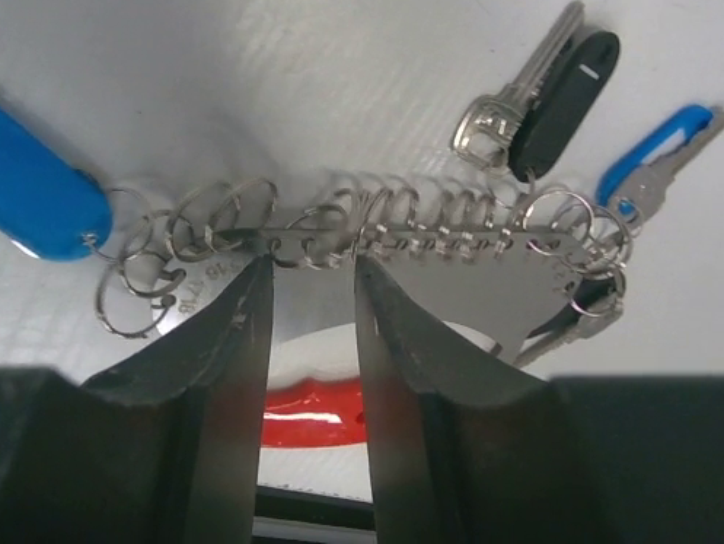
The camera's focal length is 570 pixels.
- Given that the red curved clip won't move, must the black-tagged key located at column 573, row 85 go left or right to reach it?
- Left.
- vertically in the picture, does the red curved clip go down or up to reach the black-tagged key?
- Up.
